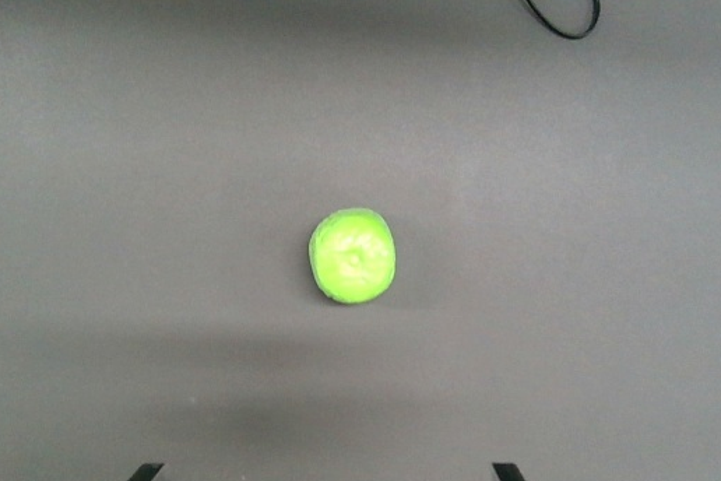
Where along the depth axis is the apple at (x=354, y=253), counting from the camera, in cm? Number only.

38.6

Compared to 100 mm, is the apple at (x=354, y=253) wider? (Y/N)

N.

